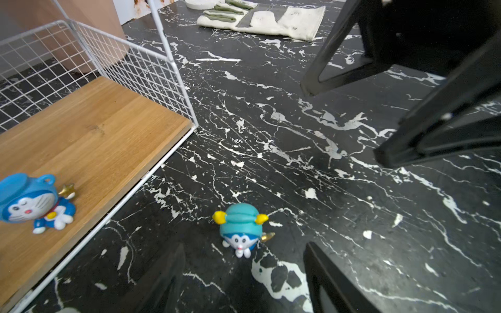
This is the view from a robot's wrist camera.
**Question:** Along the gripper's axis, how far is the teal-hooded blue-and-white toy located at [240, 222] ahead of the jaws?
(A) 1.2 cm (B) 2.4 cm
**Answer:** B

